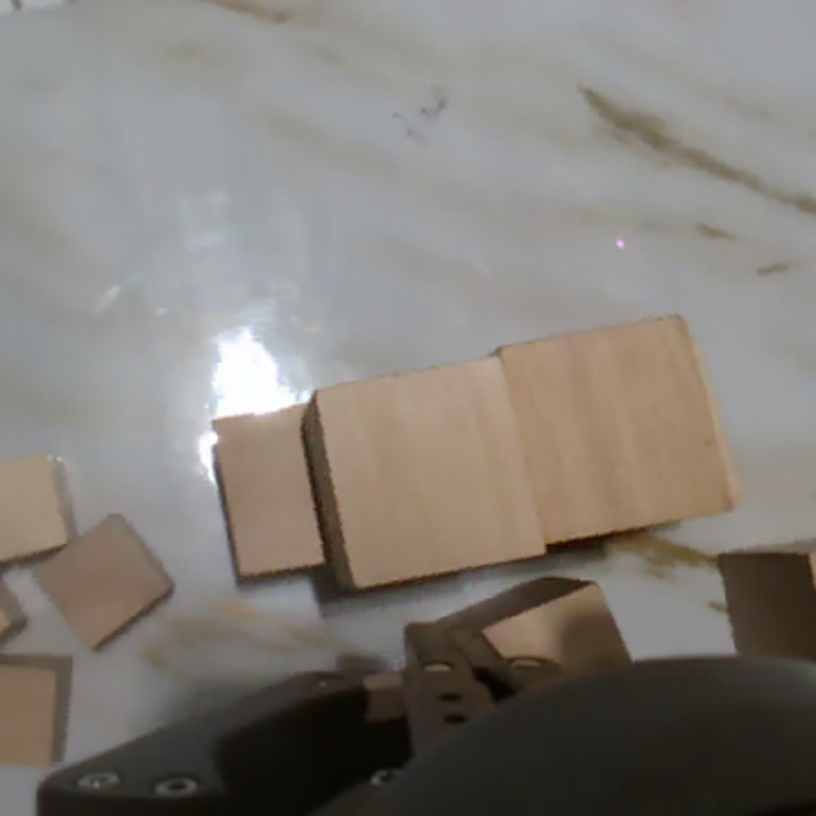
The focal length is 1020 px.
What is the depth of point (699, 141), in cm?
36.8
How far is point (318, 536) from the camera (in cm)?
29.5
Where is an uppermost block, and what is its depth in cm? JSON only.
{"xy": [629, 461], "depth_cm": 25.3}
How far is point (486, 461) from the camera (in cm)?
25.3
